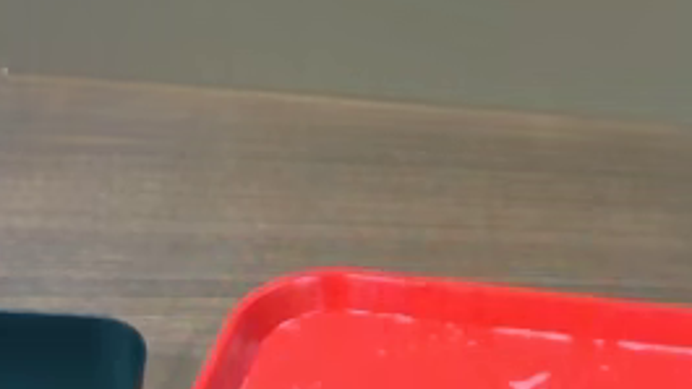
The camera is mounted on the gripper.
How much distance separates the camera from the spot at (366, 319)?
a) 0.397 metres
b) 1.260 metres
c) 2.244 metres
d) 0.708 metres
a
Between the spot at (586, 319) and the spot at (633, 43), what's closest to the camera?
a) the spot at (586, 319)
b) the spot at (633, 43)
a
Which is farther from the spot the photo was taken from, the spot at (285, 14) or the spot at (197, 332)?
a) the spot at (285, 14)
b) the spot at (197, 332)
a
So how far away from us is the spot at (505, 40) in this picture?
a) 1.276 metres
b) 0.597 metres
b
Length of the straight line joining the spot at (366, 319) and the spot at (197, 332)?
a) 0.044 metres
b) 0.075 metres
b
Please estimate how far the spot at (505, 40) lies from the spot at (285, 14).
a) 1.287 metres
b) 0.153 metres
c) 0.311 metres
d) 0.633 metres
b
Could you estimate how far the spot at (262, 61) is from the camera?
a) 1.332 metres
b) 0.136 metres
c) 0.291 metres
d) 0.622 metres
d
